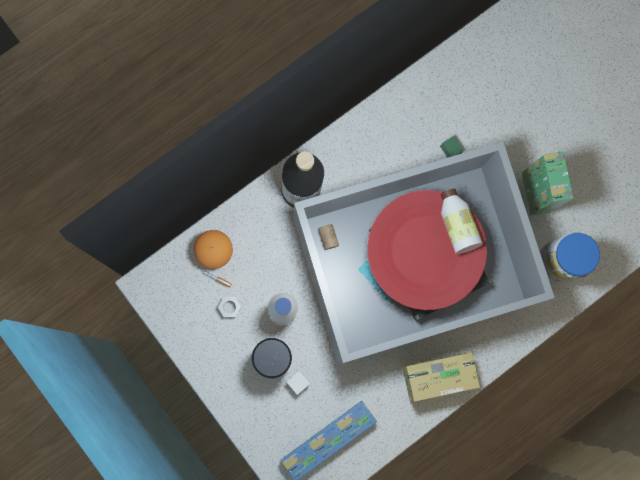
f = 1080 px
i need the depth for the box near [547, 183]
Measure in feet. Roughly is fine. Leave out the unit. 6
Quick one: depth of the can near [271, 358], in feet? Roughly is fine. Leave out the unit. 6
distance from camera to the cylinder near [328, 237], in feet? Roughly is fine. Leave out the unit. 7
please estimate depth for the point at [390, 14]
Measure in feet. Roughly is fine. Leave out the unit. 7
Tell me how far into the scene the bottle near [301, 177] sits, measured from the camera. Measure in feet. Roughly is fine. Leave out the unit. 6
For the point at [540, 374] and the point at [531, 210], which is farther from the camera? point at [540, 374]
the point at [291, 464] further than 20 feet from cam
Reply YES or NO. NO
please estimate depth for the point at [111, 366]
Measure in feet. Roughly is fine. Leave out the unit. 8
